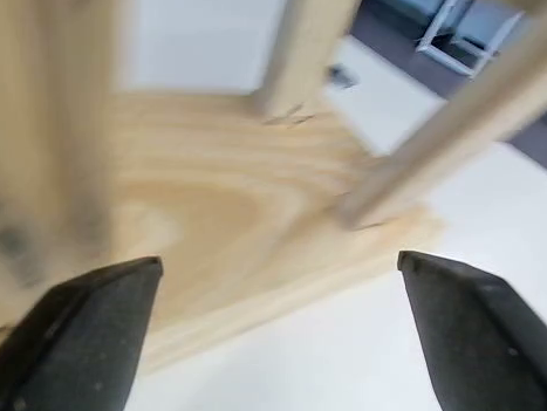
Am I right that point (349, 258) is closer to the camera than point (298, 70), or not? Reply YES or NO. -> YES
Am I right that point (196, 342) is closer to the camera than point (98, 382), or not? Reply YES or NO. -> NO
Am I right that point (442, 364) is closer to the camera than point (269, 168), or not? Reply YES or NO. -> YES
Under 0.21 meters from the camera, point (211, 286)? Reply YES or NO. -> YES
Can you estimate how far point (196, 342) is from point (349, 258)? Roughly is fine. -> 0.09 meters
